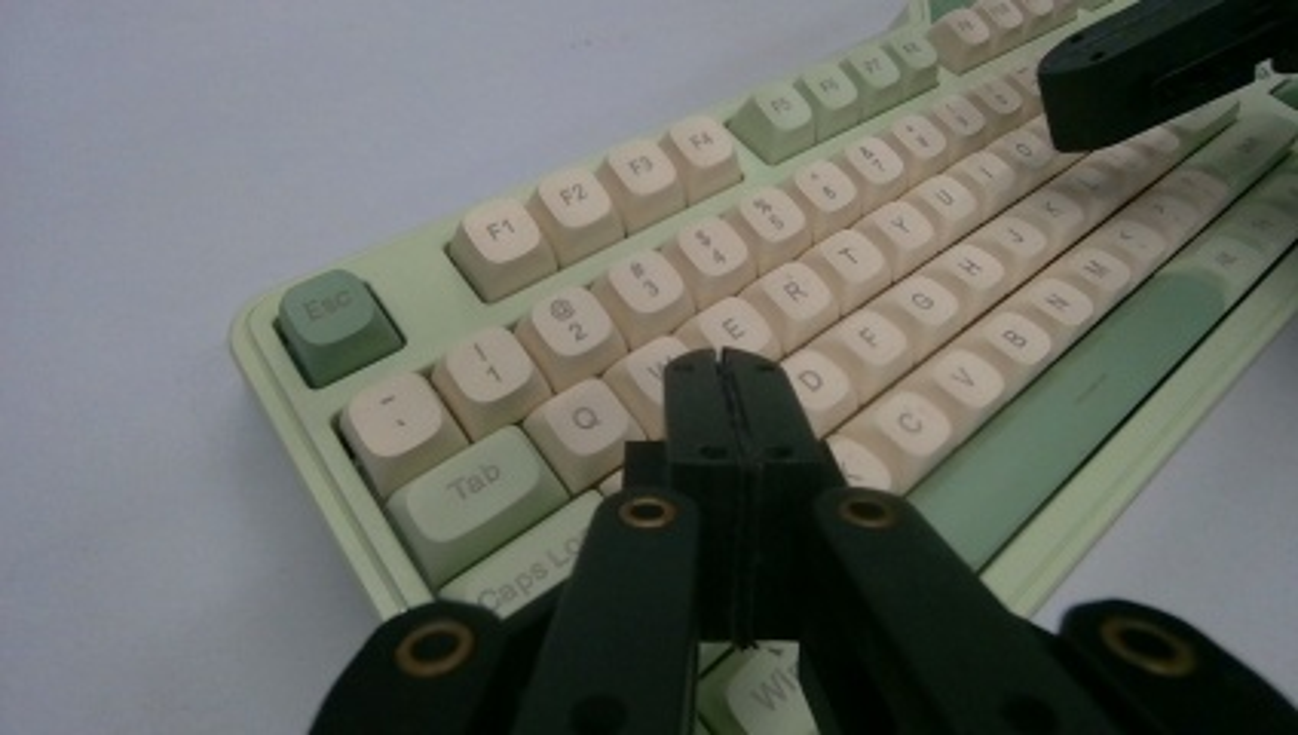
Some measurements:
**Question:** What's the camera's distance to the keyboard? Answer in cm.
**Answer:** 16.2

**Question:** Based on this photo, what's the distance between the green Esc key at pixel (341, 332) and the keyboard at pixel (1011, 298)? Answer in cm.
**Answer:** 15.2

**Question:** For a two-finger grasp, how wide is the green Esc key? Answer in cm.
**Answer:** 1.9

